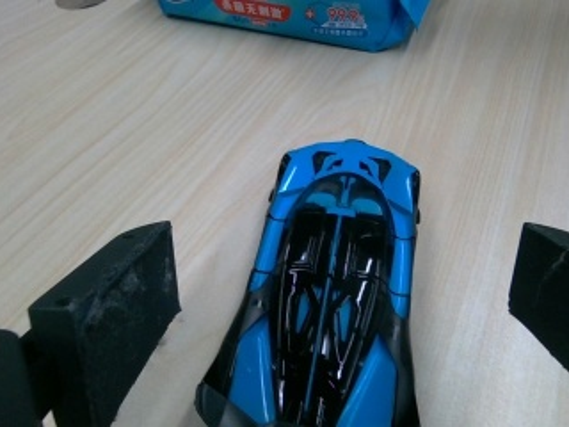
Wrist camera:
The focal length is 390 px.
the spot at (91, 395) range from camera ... 64 millimetres
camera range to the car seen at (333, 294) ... 138 millimetres
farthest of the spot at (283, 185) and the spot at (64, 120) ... the spot at (64, 120)
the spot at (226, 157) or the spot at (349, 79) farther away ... the spot at (349, 79)
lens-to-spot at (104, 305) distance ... 67 millimetres
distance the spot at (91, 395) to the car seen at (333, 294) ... 88 millimetres
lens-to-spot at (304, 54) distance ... 281 millimetres
